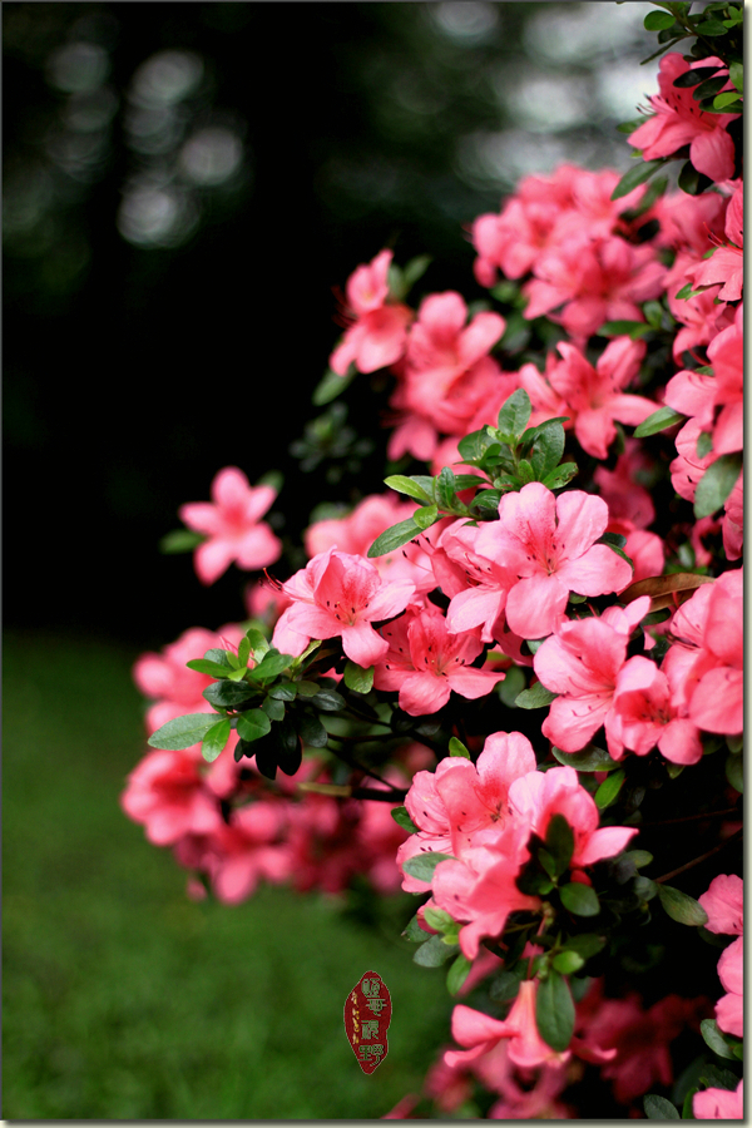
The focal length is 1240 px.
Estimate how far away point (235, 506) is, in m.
0.66
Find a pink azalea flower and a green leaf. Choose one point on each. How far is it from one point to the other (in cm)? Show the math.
Pink azalea flower: pixel (550, 554), depth: about 44.3 cm
Green leaf: pixel (554, 1012), depth: about 39.1 cm
Difference in the image plane: about 14.5 cm
Depth difference = 44.3 - 39.1 = 5.2 cm
Straight-line distance = sqrt(difference in the image plane^2 + depth difference^2) = sqrt(14.5^2 + 5.2^2) = 15.4 cm
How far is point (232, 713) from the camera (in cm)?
45.7
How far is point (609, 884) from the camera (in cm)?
41.8
